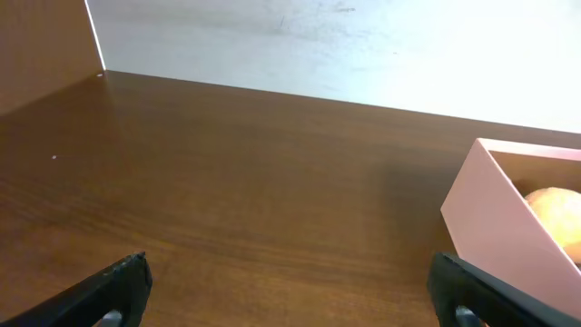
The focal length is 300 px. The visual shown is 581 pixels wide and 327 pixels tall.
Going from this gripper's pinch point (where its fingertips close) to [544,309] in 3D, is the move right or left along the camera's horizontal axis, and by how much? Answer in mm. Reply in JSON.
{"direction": "right", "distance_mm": 52}

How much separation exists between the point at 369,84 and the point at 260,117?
0.228m

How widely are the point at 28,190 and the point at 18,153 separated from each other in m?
0.097

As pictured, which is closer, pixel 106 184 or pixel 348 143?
pixel 106 184

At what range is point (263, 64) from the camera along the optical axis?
1.960 ft

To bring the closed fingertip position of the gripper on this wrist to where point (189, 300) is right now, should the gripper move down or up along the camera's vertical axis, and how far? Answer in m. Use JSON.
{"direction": "down", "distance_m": 0.082}

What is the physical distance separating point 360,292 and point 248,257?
4.33 inches

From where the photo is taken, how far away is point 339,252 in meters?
0.299

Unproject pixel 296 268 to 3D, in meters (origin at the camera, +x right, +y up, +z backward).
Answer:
(0.005, -0.099, -0.281)

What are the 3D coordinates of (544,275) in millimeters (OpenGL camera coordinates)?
(174, -77, -201)

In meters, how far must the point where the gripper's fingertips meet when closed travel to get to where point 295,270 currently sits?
0.195

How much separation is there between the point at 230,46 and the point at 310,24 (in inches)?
6.57

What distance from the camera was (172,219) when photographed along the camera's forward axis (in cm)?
32.1

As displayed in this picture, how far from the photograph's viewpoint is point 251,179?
0.386 metres

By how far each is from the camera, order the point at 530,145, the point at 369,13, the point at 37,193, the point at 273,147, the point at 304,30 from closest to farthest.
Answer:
the point at 530,145 → the point at 37,193 → the point at 273,147 → the point at 369,13 → the point at 304,30

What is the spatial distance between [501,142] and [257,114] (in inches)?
14.56

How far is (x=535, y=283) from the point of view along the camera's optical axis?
20.8 cm

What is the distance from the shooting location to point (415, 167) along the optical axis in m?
0.432

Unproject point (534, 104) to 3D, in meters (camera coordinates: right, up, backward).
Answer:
(0.454, 0.110, -0.545)

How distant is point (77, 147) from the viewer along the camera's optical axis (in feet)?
1.369

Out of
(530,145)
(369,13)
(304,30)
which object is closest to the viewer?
(530,145)

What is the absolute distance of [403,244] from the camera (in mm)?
313

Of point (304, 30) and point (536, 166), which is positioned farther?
point (304, 30)

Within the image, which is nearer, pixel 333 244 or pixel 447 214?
pixel 333 244

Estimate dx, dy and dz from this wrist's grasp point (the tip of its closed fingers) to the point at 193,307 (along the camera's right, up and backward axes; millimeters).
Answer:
(-80, -85, -148)

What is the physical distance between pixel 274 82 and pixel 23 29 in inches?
17.27

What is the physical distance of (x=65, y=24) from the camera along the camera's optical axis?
564 millimetres
